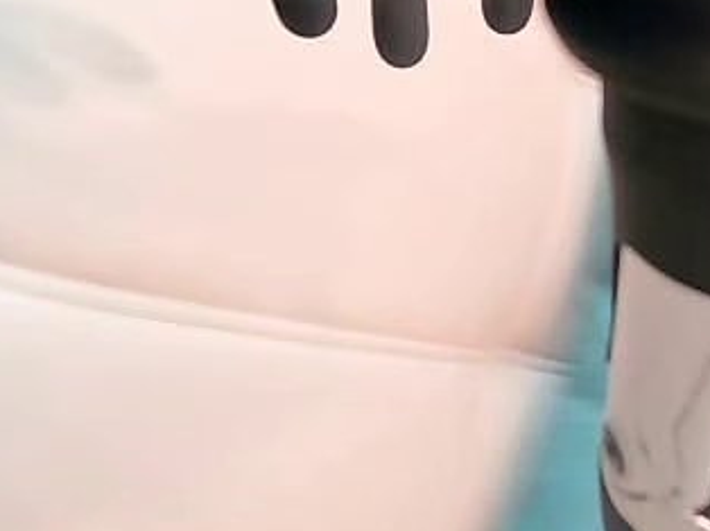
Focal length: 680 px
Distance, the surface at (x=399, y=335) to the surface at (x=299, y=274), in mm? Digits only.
61

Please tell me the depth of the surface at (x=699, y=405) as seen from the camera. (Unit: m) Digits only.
0.069

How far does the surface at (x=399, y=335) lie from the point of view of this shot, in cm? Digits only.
31.5

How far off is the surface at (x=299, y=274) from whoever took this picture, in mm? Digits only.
280

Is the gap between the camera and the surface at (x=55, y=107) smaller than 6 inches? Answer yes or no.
no

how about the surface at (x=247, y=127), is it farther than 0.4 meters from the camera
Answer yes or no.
no

